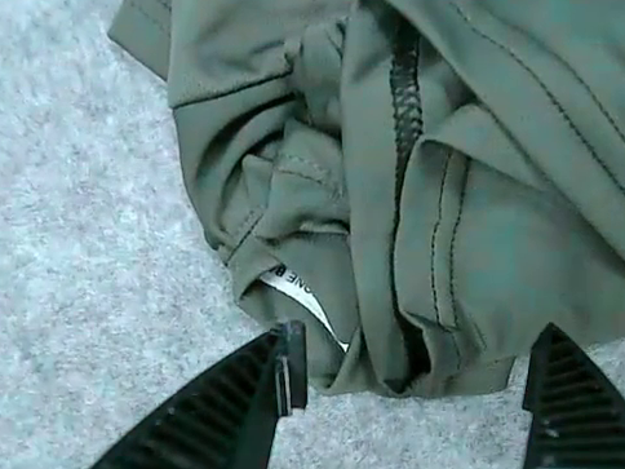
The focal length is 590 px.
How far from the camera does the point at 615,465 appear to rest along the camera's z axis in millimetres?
84

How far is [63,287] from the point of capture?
192 millimetres

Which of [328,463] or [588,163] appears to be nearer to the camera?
[588,163]

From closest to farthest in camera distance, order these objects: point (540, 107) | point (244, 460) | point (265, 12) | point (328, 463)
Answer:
point (244, 460) → point (540, 107) → point (265, 12) → point (328, 463)

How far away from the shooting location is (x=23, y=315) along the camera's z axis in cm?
19.5

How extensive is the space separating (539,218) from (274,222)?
69 mm

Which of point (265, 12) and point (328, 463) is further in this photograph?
point (328, 463)

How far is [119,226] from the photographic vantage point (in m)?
0.187

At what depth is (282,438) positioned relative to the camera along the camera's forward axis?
8.05 inches

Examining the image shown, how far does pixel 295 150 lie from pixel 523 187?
0.059m

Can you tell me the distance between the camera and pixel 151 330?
0.193m

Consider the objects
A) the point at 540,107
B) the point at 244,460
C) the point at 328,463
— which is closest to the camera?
the point at 244,460

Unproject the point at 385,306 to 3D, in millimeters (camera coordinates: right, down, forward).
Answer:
(19, 19, 153)

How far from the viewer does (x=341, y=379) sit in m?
0.168

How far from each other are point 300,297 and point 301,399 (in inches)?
2.02

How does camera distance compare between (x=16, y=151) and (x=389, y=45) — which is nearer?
(x=389, y=45)

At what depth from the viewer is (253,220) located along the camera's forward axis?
169mm

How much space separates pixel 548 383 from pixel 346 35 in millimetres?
84

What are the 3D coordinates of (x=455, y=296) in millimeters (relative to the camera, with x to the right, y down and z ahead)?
(38, 16, 155)

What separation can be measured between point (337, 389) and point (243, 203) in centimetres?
6.1

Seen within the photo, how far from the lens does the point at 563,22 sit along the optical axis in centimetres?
12.6

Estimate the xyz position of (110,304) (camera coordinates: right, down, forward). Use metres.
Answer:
(-0.065, 0.023, 0.192)

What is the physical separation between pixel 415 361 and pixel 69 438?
0.124 m
